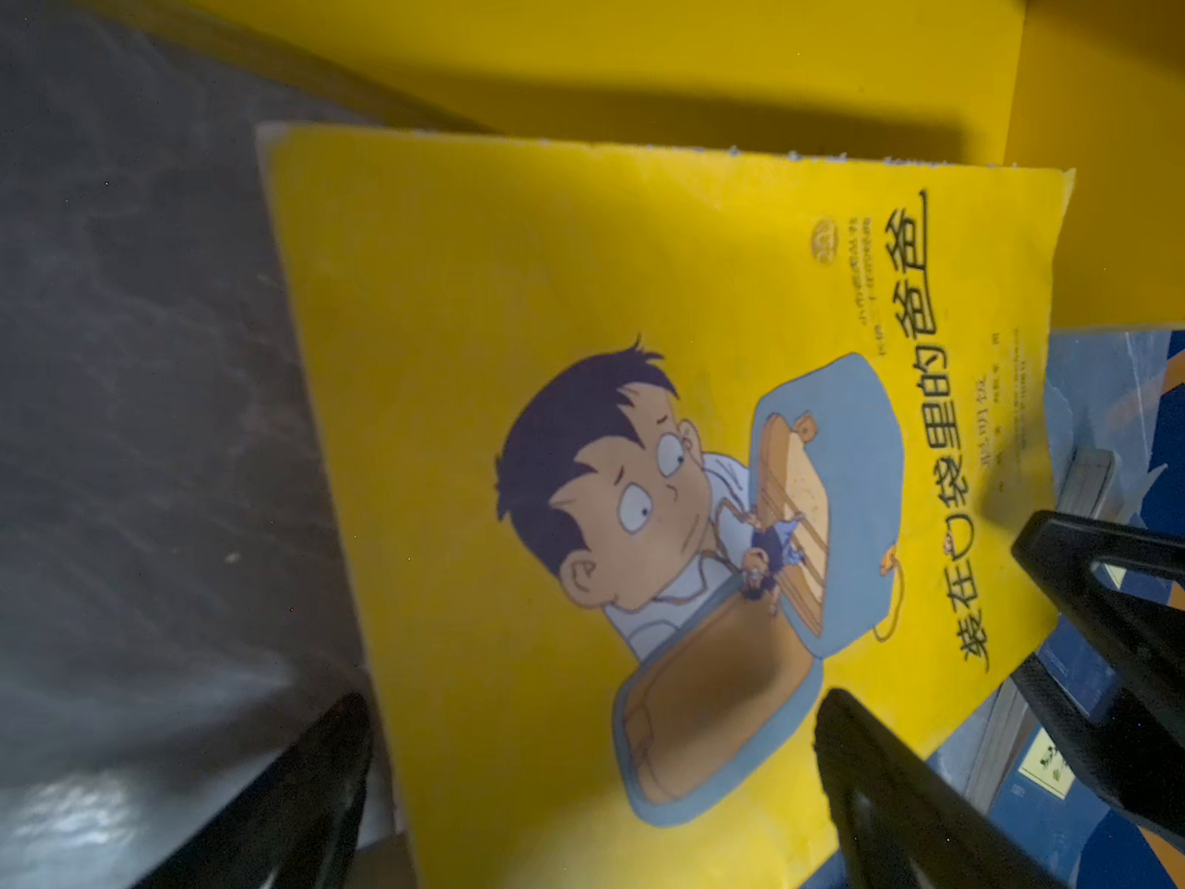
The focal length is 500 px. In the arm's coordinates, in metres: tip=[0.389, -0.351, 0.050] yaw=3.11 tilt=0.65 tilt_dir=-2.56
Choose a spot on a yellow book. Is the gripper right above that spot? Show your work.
Yellow book: pixel (686, 455)
Spot straight below the gripper: (593, 724)
Error right in the picture ≈ 0.016 m
Error up in the picture ≈ 0.048 m
Picture right, in the arm's axes = (cos(yaw), sin(yaw)) = (cos(3.11), sin(3.11)) = (-1.000, 0.032)
Picture up, in the arm's axes = (-sin(yaw), cos(yaw)) = (-0.032, -1.000)
Move = error right × picture right + error up × picture up = 0.016 × (-1.000, 0.032) + 0.048 × (-0.032, -1.000) = (-0.018, -0.047) m
Target = tip + move = (0.389, -0.351) + (-0.018, -0.047) = (0.371, -0.398) m
Length of the move = √((-0.018)² + (-0.047)²) = 0.050 m
Lined up (within 0.02 m)? 0.050 ≥ 0.02, so no
